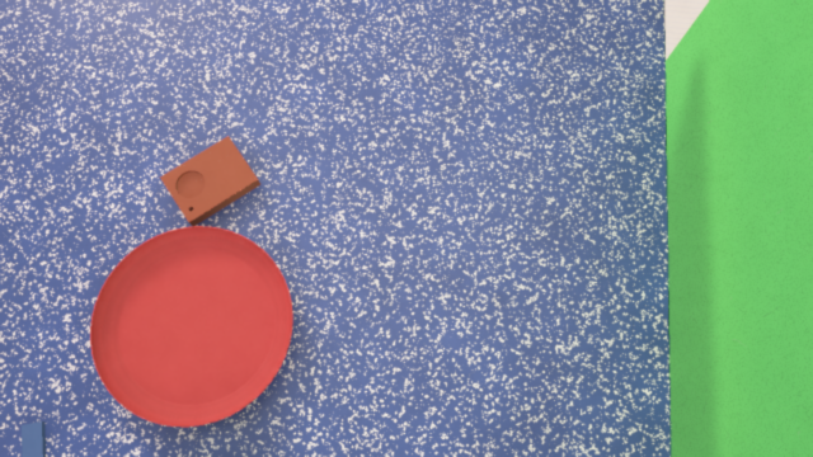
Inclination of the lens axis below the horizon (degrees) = 73 degrees
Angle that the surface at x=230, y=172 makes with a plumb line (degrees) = 90 degrees
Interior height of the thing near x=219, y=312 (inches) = 0.6 inches
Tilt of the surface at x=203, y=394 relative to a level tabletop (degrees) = 0 degrees
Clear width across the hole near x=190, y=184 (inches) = 1.1 inches
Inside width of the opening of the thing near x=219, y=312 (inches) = 7.0 inches
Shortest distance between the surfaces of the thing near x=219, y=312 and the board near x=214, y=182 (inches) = 0.3 inches
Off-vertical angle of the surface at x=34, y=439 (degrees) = 89 degrees
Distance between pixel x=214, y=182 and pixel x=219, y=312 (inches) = 5.0 inches
